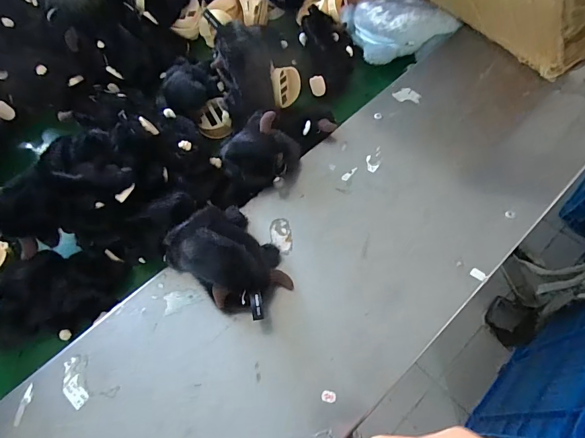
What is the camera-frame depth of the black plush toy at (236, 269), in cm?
37.4
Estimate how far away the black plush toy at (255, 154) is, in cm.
43.1
